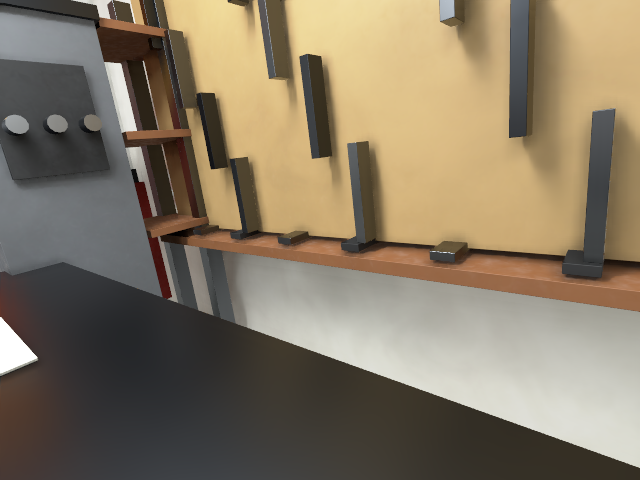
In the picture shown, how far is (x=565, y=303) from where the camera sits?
119.1 cm

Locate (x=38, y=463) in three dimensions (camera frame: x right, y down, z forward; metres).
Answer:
(-0.357, 0.283, 0.447)

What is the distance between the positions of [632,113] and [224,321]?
41.67 inches

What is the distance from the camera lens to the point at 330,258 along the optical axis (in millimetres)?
1355

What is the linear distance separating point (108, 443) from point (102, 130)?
5.208 ft

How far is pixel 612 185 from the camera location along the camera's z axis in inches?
34.83

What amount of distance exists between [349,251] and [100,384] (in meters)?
0.922

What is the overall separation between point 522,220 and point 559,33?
0.482 m

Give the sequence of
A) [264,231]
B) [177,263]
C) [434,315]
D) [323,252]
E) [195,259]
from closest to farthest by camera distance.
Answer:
[323,252] < [434,315] < [264,231] < [177,263] < [195,259]

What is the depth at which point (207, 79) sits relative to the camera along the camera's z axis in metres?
1.767

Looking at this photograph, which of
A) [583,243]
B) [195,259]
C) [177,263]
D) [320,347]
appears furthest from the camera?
[195,259]

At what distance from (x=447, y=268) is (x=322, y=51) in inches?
35.59

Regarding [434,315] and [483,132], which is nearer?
[483,132]

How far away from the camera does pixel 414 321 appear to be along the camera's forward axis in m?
1.595

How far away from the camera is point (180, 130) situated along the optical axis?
1928mm

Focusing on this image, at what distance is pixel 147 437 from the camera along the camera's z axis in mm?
468

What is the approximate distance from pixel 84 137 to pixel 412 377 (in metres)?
1.864

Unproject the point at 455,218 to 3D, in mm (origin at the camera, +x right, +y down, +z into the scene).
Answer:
(445, -71, 1159)

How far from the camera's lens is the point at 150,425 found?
0.489 metres

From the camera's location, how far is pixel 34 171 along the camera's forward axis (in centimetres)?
144.4

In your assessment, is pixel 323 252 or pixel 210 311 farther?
pixel 210 311

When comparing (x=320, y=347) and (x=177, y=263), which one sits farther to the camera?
(x=177, y=263)

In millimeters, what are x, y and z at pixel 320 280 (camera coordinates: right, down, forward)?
(3, 219, 1908)
